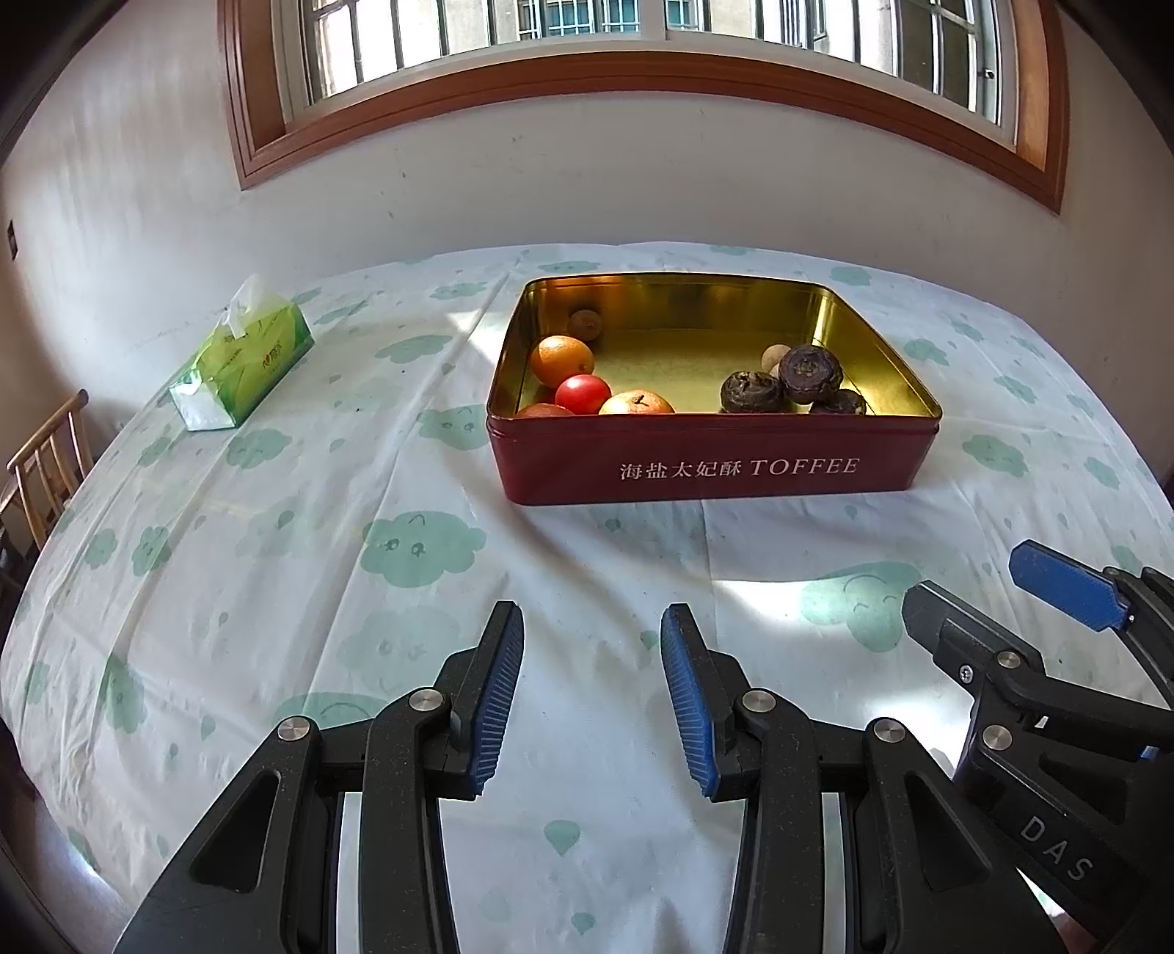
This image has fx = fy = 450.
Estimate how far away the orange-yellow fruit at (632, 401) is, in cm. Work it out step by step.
Physical size ~ 3.2 cm
Endpoints: (604, 402), (667, 401)
Apparent size = sqrt((667 - 604)**2 + (402 - 401)**2) = 63 px
Distance = focal length * physical size / apparent size = 450 * 3.2 / 63 = 22.9 cm
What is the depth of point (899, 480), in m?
0.209
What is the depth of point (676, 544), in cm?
20.2
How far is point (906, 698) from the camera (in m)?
0.139
